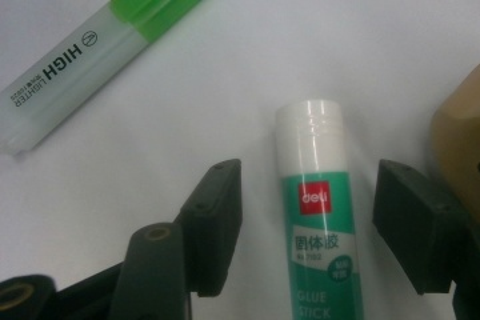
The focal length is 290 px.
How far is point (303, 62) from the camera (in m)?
0.13
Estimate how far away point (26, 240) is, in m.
0.13
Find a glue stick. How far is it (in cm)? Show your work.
Location: (320, 220)
Edges: (285, 214), (352, 208)
Apparent size = √((352 − 285)² + (214 − 208)²) = 67 px
Actual size ≈ 2.3 cm
Distance from the camera = focal length × actual size / apparent size = 290 × 2.3 / 67 = 10.0 cm
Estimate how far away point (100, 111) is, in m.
0.14
